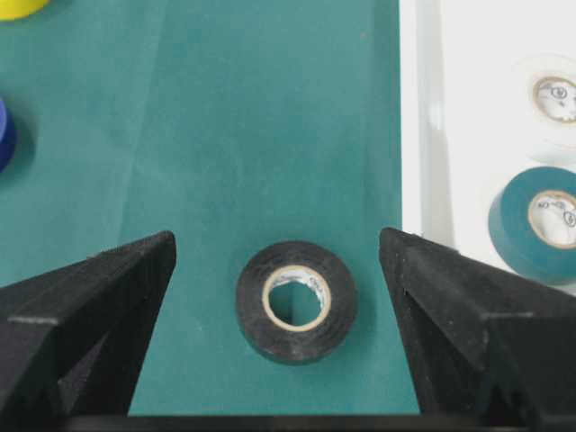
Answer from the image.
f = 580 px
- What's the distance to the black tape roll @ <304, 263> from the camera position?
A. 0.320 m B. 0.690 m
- A.
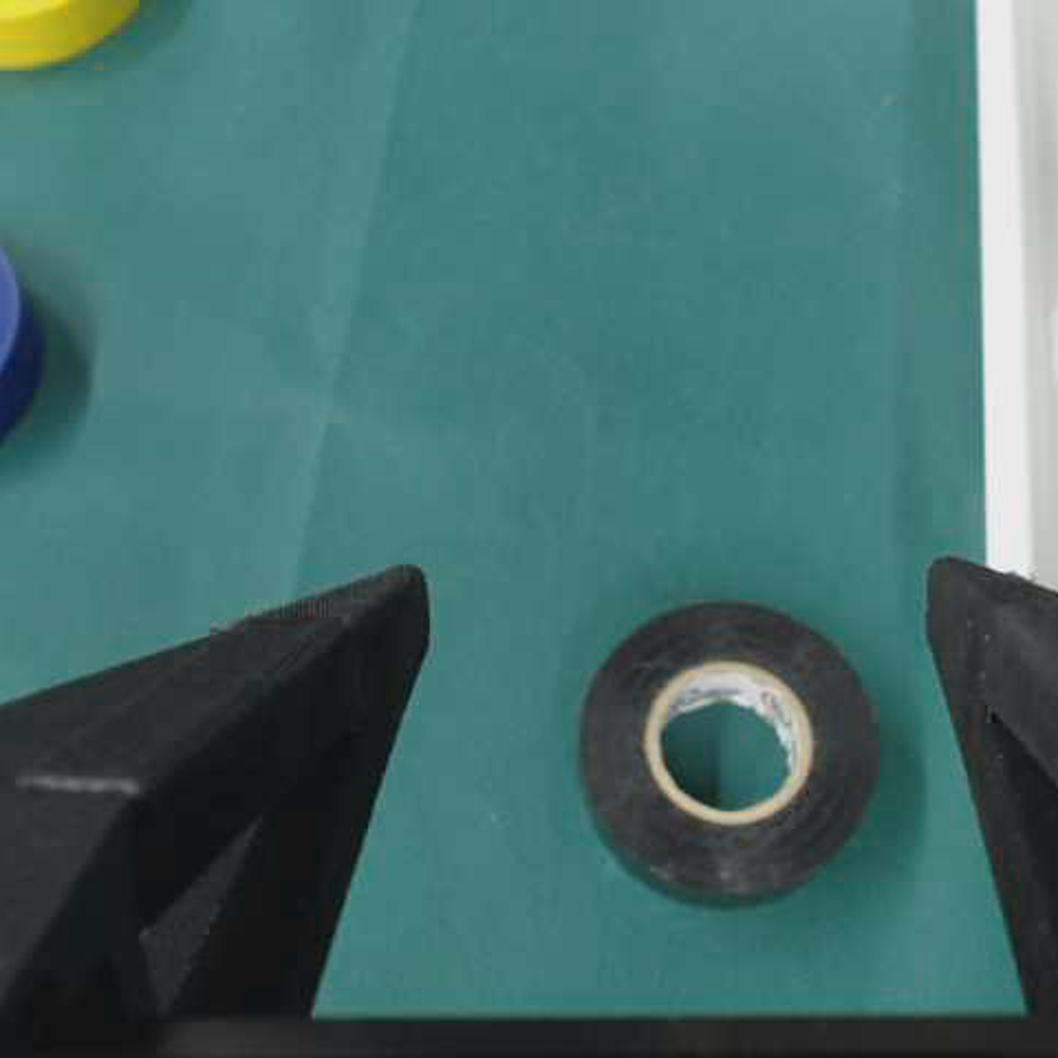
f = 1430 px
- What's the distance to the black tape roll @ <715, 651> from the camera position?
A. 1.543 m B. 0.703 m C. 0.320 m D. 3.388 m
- C.
